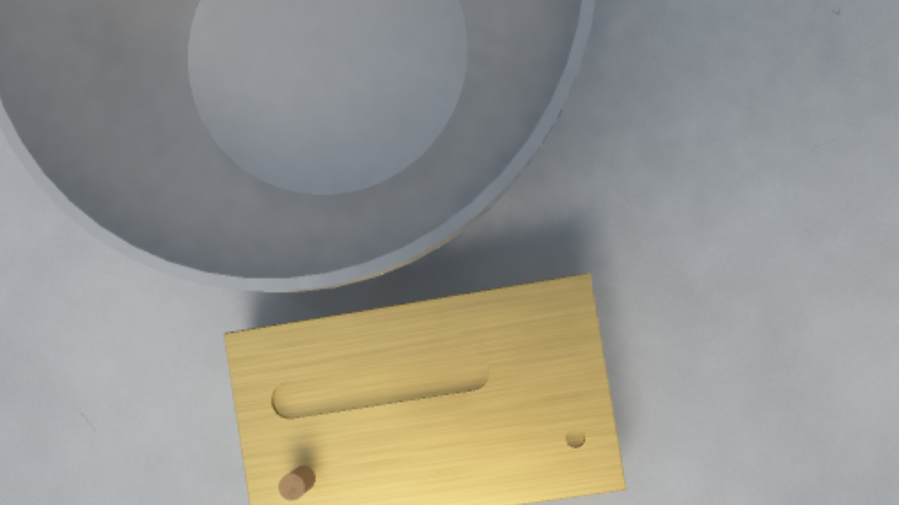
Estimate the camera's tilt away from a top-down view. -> around 7 degrees
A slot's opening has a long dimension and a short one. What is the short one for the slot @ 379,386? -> around 1.2 cm
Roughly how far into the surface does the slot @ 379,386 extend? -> around 0.3 cm
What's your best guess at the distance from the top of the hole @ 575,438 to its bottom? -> around 0.3 cm
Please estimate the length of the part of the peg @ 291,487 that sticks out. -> around 1.5 cm
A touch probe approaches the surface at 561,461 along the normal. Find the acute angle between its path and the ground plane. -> around 90 degrees
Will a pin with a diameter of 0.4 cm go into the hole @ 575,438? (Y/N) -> Y
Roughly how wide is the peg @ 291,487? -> around 0.8 cm
